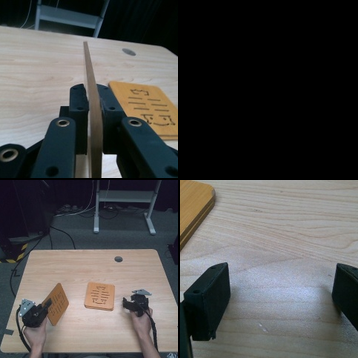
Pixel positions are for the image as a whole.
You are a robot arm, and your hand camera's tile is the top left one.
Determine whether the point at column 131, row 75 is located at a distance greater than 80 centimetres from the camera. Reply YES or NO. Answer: NO.
